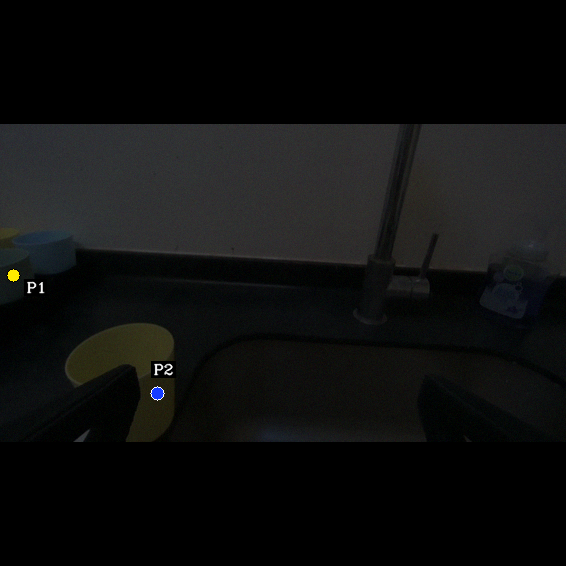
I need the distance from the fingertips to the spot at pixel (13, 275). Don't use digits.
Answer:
Forty-three centimetres
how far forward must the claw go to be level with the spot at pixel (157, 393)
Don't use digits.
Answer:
Six centimetres
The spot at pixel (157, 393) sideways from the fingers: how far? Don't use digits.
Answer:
Left by ten centimetres
